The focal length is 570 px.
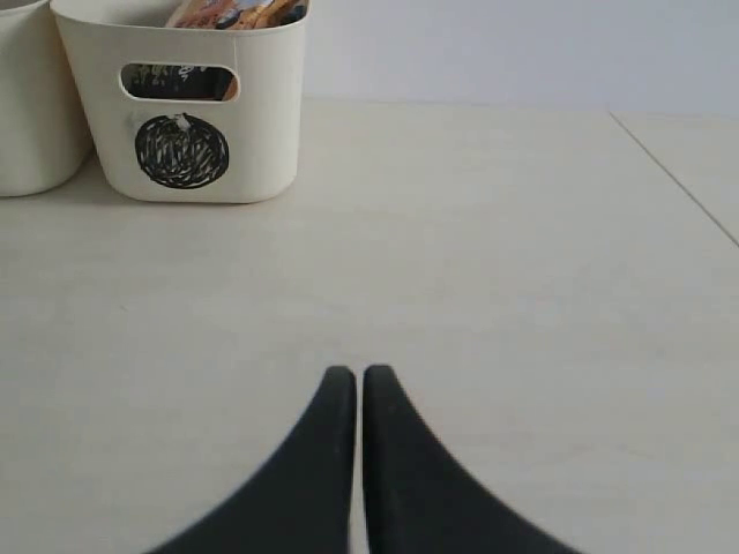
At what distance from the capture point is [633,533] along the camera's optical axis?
10.90 inches

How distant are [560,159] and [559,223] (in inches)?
4.83

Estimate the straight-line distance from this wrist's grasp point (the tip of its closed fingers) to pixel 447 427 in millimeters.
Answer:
212

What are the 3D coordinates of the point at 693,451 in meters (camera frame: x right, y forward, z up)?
(0.179, 0.316, -0.109)

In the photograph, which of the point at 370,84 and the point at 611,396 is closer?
the point at 611,396

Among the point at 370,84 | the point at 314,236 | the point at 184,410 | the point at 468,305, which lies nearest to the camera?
the point at 184,410

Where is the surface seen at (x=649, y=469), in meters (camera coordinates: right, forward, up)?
(0.150, 0.305, -0.115)

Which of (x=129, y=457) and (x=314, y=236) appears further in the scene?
(x=314, y=236)

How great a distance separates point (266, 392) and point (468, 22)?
0.47 meters

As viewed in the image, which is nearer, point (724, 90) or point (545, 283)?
point (545, 283)

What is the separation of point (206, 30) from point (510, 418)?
1.001ft

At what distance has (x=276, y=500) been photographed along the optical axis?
0.228 feet

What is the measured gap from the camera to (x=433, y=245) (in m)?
0.45

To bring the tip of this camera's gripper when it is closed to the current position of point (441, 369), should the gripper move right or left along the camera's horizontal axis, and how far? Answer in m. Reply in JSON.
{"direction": "right", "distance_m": 0.046}

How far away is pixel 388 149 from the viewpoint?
0.57 m

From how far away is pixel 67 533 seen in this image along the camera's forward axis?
0.26m

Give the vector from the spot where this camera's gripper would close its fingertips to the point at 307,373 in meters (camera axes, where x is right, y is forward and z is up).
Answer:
(-0.035, 0.220, -0.040)

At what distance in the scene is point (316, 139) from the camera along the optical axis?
58.2 centimetres

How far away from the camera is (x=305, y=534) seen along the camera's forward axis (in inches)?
2.42

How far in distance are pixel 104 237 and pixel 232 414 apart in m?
0.20

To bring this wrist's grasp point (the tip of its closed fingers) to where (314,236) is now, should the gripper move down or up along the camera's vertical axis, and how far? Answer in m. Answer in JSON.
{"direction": "up", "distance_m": 0.046}

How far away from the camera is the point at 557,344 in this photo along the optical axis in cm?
37.3

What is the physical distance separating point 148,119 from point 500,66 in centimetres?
40.3

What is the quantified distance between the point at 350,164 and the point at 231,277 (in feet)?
0.63

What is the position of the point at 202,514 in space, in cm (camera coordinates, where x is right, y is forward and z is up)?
(-7.8, 27.0, -12.3)

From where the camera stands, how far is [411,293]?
0.40m

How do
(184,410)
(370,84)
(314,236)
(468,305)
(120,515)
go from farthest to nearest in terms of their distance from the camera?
(370,84) > (314,236) > (468,305) > (184,410) > (120,515)
